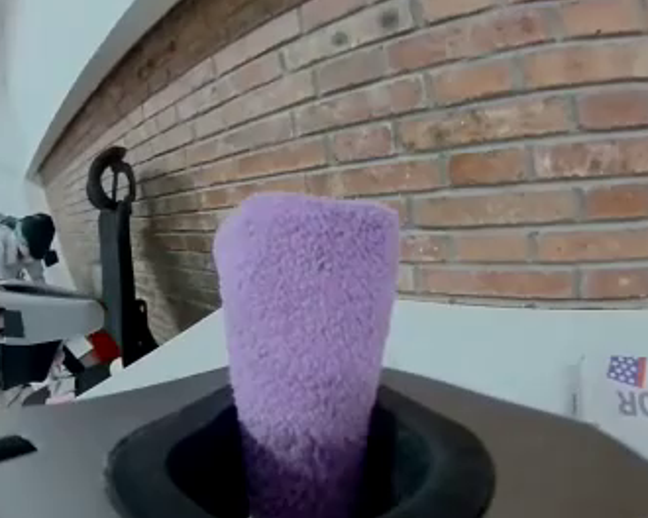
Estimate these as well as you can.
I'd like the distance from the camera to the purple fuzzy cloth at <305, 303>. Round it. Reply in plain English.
Its depth is about 6 cm.
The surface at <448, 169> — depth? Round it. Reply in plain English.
It's 40 cm away.
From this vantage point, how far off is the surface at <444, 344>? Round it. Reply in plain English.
It's about 40 cm away.
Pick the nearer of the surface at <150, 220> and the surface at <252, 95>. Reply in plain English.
The surface at <252, 95> is closer to the camera.
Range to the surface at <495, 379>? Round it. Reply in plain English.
The depth is 32 cm.
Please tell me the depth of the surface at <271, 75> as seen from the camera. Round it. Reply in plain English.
About 48 cm from the camera.
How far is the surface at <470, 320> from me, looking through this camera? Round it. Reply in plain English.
43 cm, roughly.
